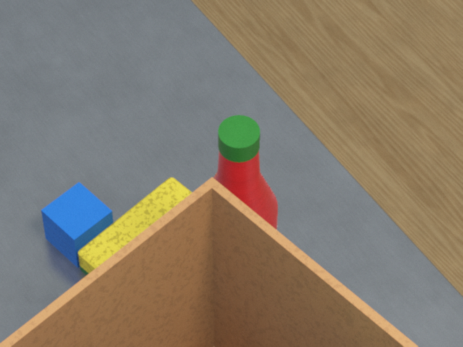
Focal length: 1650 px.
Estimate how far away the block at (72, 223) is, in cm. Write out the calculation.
Physical size: about 5.6 cm
Endpoints: (54, 245), (96, 197)
Size in the image = sqrt((96 - 54)^2 + (245 - 197)^2) = 64 px
Distance from the camera = focal length * physical size / size in the image = 1650 * 5.6 / 64 = 144.4 cm
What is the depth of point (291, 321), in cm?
119.6
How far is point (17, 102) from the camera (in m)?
1.492
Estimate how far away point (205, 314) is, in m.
1.287
